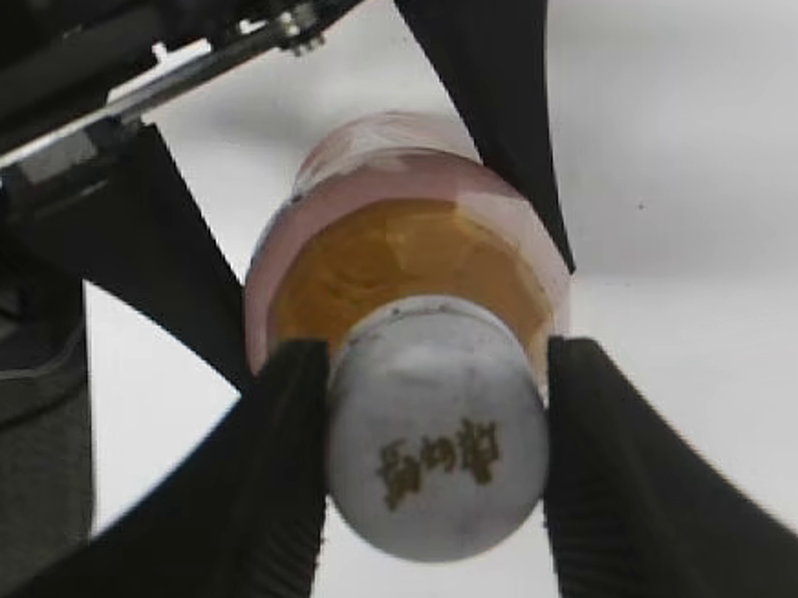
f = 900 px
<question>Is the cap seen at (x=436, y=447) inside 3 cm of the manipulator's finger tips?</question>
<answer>yes</answer>
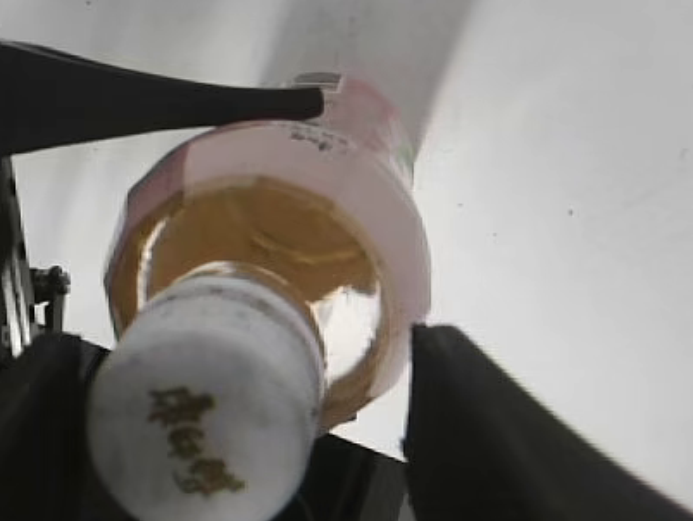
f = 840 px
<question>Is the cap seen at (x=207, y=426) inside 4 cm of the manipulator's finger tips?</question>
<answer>yes</answer>
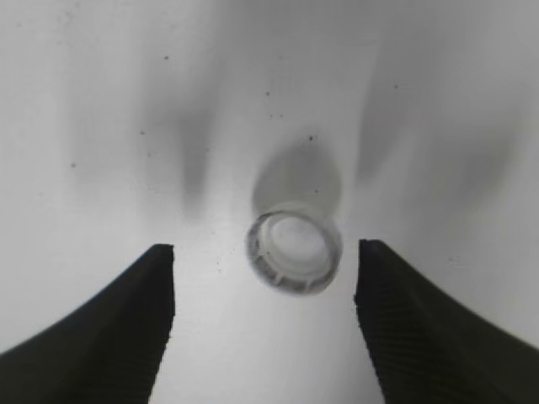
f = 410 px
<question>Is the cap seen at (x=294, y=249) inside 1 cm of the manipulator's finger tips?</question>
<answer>no</answer>
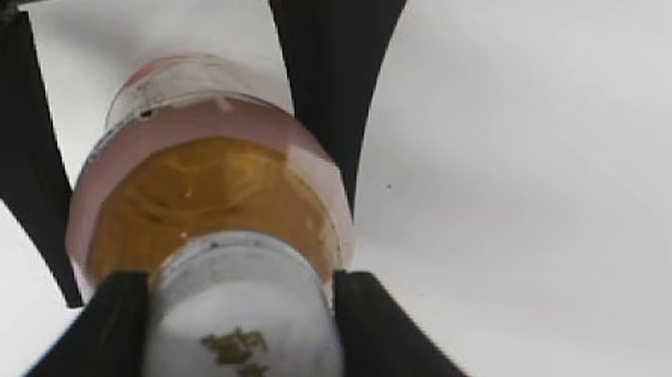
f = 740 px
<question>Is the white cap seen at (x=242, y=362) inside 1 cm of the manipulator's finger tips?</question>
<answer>no</answer>
